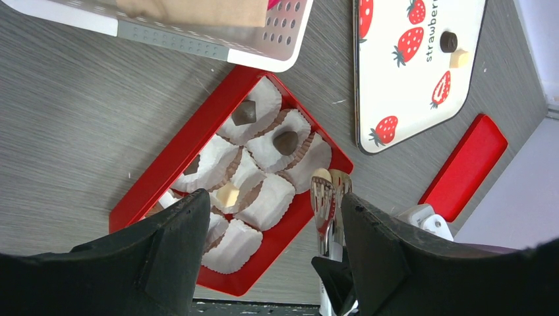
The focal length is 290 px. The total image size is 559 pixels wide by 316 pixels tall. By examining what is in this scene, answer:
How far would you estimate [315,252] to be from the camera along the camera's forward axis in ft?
1.77

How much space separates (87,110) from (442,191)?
2.314ft

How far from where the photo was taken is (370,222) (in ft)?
0.33

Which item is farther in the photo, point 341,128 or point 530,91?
point 530,91

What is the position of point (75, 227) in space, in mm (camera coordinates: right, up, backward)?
(-226, -75, -312)

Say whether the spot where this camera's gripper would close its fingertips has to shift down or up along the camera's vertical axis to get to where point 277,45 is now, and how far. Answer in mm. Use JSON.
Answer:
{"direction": "up", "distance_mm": 128}

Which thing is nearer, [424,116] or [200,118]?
[200,118]

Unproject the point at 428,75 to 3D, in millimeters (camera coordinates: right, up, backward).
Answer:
(251, 142, -475)

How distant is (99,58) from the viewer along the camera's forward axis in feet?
0.85

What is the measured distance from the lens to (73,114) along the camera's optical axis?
26.7cm

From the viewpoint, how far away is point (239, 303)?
1.642 ft

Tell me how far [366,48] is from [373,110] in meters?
0.10

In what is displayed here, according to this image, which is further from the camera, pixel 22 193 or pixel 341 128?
pixel 341 128

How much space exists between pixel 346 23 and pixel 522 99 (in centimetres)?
58.7

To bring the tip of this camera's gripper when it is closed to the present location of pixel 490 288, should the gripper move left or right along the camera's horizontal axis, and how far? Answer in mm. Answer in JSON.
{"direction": "right", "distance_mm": 39}

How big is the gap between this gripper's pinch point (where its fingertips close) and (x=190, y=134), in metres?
0.18

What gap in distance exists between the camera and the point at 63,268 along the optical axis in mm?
48

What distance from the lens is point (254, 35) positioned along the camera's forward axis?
0.988ft

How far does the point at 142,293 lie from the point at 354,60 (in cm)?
38.5

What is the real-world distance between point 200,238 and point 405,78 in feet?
1.42

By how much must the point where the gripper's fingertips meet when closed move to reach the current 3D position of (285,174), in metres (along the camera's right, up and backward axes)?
(0.011, -0.002, -0.253)

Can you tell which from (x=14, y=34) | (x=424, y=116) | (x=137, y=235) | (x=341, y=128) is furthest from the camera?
(x=424, y=116)

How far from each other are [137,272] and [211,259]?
1.137ft

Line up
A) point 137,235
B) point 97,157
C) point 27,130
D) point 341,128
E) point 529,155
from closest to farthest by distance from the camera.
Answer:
point 137,235, point 27,130, point 97,157, point 341,128, point 529,155

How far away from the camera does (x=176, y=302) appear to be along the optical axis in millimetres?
101

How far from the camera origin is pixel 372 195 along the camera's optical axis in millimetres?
549

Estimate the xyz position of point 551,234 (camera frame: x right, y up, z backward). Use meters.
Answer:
(0.677, -0.185, -0.702)
